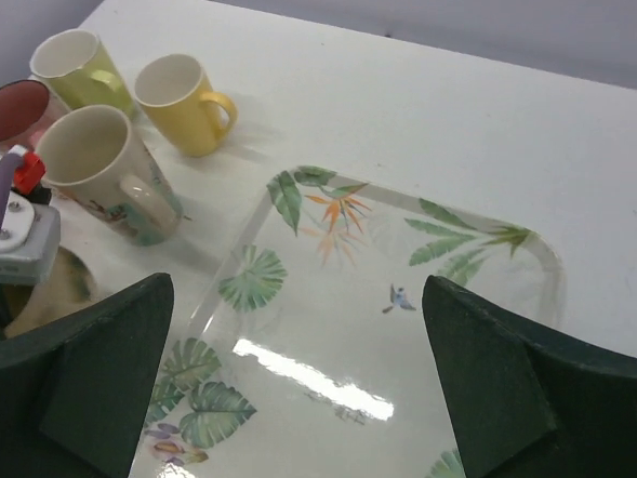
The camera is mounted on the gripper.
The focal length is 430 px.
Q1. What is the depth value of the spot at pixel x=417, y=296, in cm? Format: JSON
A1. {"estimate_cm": 40.8}

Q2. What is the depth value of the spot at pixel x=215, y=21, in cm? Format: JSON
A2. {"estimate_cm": 64.3}

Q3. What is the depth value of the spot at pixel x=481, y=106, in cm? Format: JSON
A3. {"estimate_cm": 50.7}

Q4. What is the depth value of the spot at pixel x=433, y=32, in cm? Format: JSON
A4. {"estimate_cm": 57.4}

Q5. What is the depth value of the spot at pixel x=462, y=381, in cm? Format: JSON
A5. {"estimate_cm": 11.5}

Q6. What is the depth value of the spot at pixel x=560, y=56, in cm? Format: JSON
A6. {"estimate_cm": 52.1}

